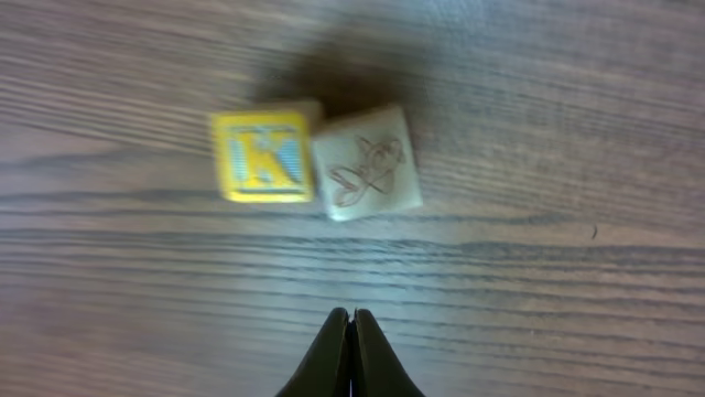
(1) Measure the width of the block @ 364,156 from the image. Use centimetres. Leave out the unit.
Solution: 3.0
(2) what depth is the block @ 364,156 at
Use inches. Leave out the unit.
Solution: 4.4
